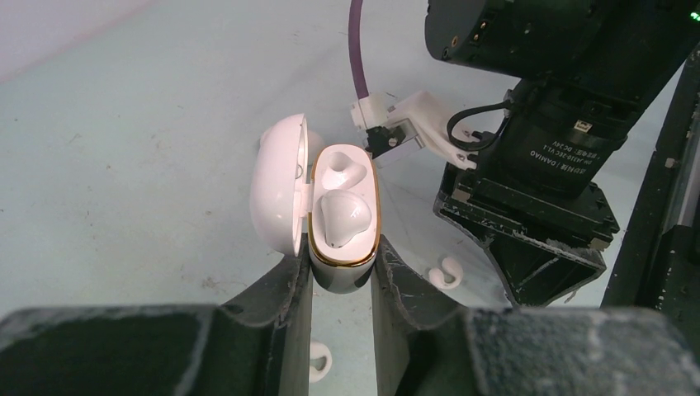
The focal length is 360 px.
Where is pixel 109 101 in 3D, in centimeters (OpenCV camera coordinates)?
(-30.0, -12.1, 43.4)

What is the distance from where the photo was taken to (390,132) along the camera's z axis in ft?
0.73

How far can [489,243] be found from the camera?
0.22 meters

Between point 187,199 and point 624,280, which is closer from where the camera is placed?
point 624,280

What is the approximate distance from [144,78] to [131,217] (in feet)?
0.72

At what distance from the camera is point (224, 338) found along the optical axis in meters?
0.04

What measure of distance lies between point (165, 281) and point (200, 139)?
16.5 cm

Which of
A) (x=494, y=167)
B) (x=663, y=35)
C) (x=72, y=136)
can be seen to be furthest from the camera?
(x=72, y=136)

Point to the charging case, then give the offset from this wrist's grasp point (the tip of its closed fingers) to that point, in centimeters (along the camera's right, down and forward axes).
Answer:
(343, 275), offset (0.0, 0.6, -4.1)

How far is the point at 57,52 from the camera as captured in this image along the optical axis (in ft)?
1.62

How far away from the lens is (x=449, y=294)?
0.927ft

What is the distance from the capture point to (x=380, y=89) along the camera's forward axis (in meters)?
0.42

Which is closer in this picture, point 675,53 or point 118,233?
point 675,53

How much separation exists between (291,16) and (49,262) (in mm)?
432

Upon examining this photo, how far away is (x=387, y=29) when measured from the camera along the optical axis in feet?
1.64

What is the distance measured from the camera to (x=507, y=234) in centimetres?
20.6

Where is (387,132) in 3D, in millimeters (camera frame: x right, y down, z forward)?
(22, -42, 224)

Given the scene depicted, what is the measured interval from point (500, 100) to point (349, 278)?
0.37 m
